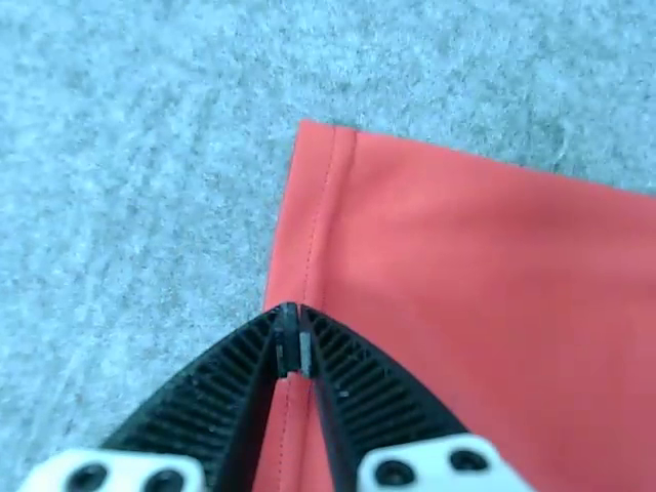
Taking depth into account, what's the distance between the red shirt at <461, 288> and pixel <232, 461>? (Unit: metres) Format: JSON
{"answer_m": 0.091}
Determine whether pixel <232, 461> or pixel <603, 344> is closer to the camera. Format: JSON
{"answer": "pixel <232, 461>"}
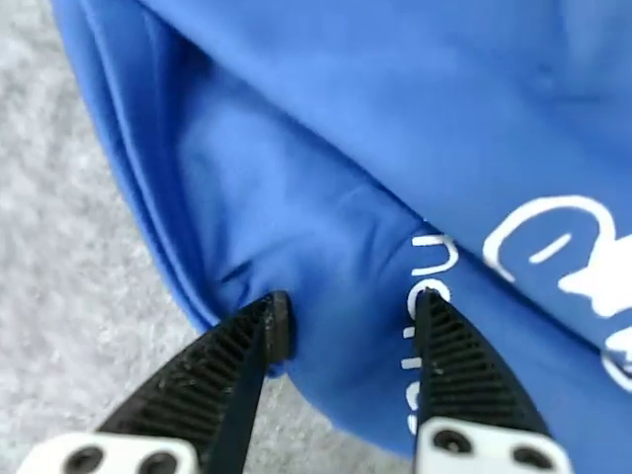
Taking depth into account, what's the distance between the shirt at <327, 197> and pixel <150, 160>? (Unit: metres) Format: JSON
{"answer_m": 0.045}
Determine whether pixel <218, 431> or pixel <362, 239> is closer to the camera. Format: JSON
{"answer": "pixel <218, 431>"}
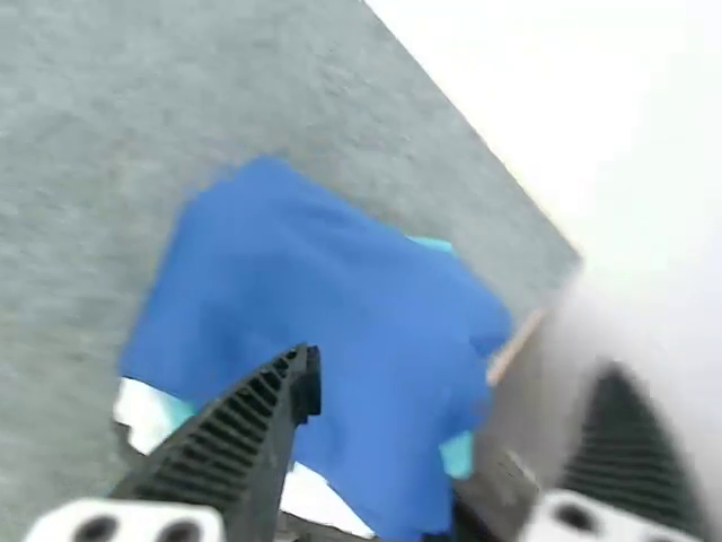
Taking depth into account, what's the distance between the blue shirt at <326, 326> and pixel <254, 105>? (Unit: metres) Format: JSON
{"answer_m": 0.166}
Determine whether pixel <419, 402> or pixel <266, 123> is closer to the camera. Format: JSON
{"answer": "pixel <419, 402>"}
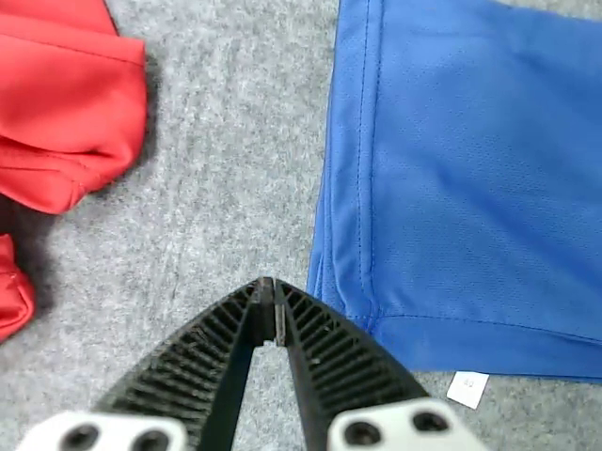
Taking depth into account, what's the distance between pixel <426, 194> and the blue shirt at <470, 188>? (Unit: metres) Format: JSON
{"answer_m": 0.019}
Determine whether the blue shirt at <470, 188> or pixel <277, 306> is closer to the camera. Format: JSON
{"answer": "pixel <277, 306>"}
